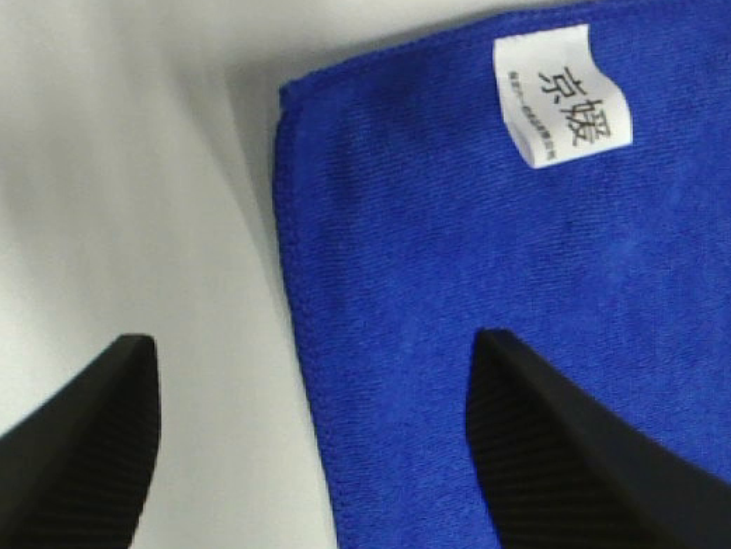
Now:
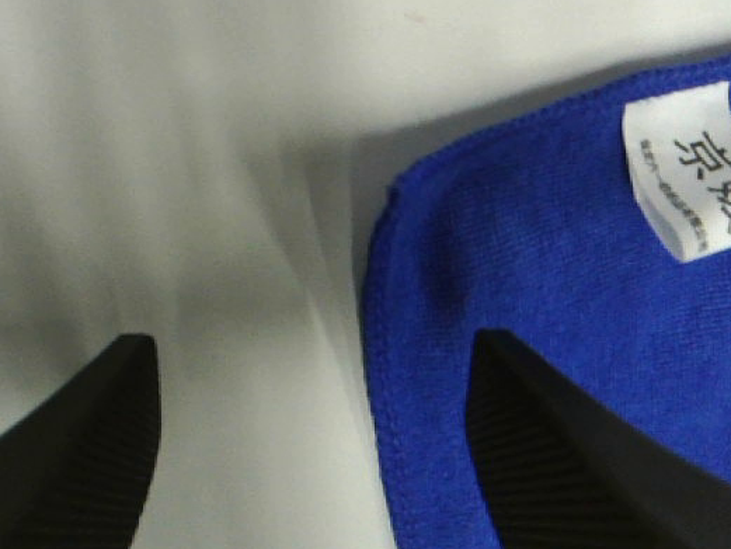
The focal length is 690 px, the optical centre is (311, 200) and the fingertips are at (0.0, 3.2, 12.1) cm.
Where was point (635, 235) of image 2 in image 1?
[510, 155]
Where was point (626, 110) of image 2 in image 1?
[496, 45]
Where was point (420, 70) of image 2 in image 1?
[321, 4]
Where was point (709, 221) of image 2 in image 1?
[557, 134]
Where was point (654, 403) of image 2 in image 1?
[535, 305]
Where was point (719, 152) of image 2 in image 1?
[575, 83]
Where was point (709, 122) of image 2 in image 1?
[570, 59]
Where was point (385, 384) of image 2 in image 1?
[297, 271]
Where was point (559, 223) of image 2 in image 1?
[443, 142]
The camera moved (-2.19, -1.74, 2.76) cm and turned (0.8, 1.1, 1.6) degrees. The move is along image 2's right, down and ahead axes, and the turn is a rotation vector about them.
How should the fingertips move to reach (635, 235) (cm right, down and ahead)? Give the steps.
Match in image 1: (510, 155)
Lens distortion: small
With the camera's turn undone = (510, 155) rotated by (-0.8, -1.1, -1.6) degrees = (494, 160)
Parallax in x = 494 − 635 = -141 px
Pixels from centre = 494 − 311 = 183 px
Depth = (focal length × move right − pixels from centre × move ahead) / parallax = (690 × (-2.19) − 183 × 2.76) / (-141) = (-1511.1 − 505.08) / (-141) = -2016.18 / (-141) = 14.3 cm
Right of the camera = (x − centre x) × depth / focal length = (635 − 311) × 14.3 / 690 = 6.7 cm
Down from the camera = (y − centre y) × depth / focal length = (235 − 200) × 14.3 / 690 = 0.7 cm
From the fingertips = (right, down, depth) − fingertips = (6.7, 0.7, 14.3) − (0.0, 3.2, 12.1) = (6.7, -2.5, 2.2) cm
Would closing now pinch that exact spot? no
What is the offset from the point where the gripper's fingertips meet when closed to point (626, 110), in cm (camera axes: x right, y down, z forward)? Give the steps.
Match in image 1: (496, 45)
Lens distortion: small
With the camera's turn undone = (496, 45) rotated by (-0.8, -1.1, -1.6) degrees = (477, 51)
Parallax in x = 477 − 626 = -149 px
Pixels from centre = 477 − 311 = 166 px
Depth = (focal length × move right − pixels from centre × move ahead) / parallax = (690 × (-2.19) − 166 × 2.76) / (-149) = (-1511.1 − 458.16) / (-149) = -1969.26 / (-149) = 13.2 cm
Right of the camera = (x − centre x) × depth / focal length = (626 − 311) × 13.2 / 690 = 6.0 cm
Down from the camera = (y − centre y) × depth / focal length = (110 − 200) × 13.2 / 690 = -1.7 cm
From the fingertips = (right, down, depth) − fingertips = (6.0, -1.7, 13.2) − (0.0, 3.2, 12.1) = (6.0, -4.9, 1.1) cm
Would closing now pinch that exact spot? no
